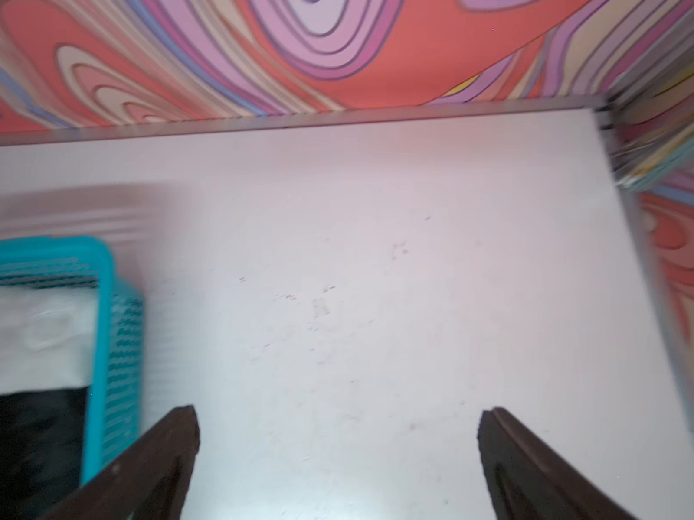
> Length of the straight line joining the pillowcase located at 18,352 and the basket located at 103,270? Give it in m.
That's roughly 0.099 meters.
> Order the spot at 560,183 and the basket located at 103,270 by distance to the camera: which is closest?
The basket located at 103,270 is nearer.
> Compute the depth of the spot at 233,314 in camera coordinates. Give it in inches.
It's 14.3 inches away.
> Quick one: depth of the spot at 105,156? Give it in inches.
I'd estimate 16.4 inches.
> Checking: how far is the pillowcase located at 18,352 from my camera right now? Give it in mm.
270 millimeters.
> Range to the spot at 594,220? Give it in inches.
Estimated at 15.4 inches.
